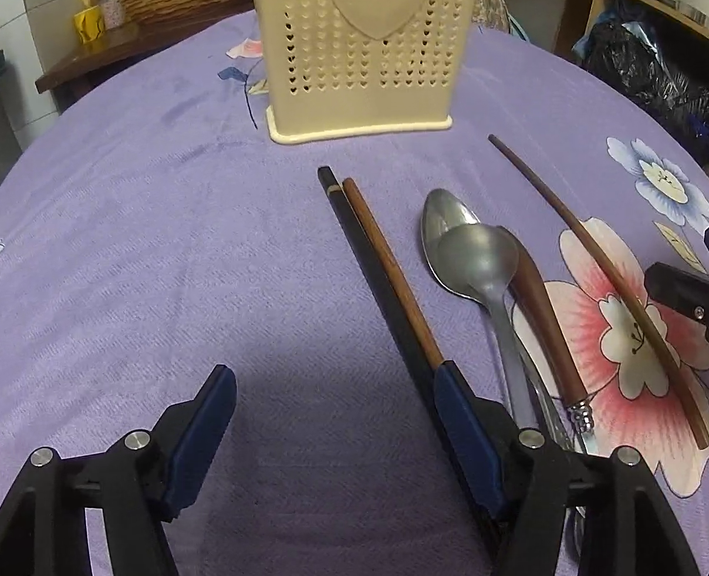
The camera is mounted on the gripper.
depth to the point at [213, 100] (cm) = 25.9
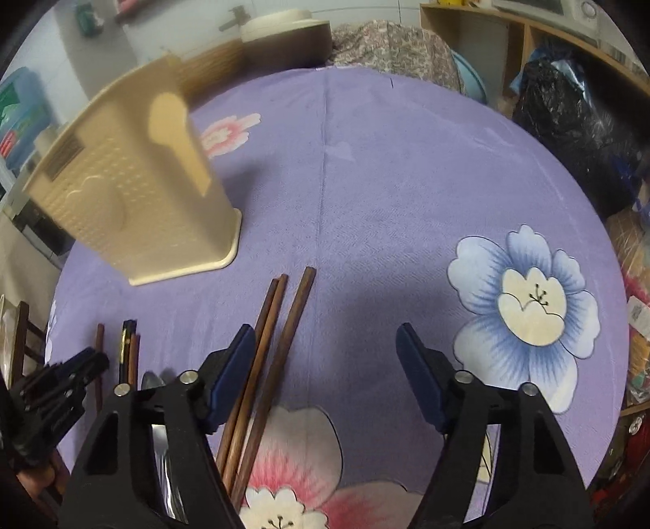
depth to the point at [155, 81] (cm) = 8.6
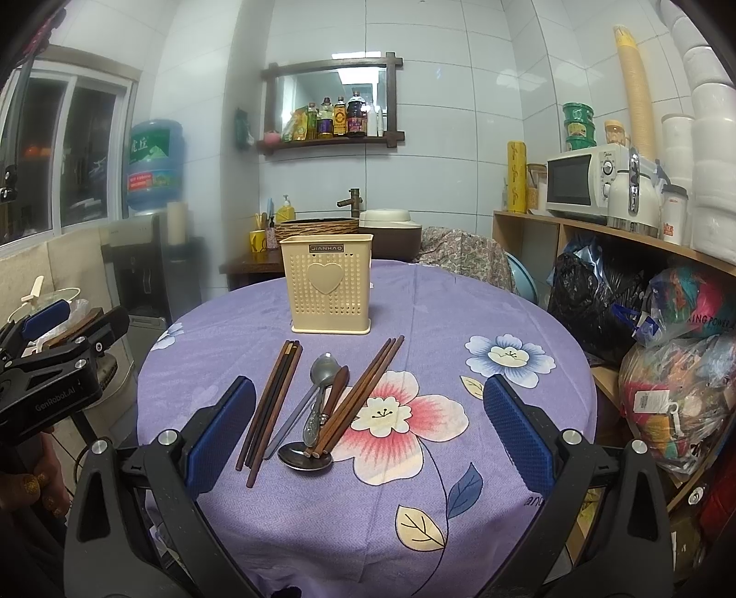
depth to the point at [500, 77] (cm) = 112.2
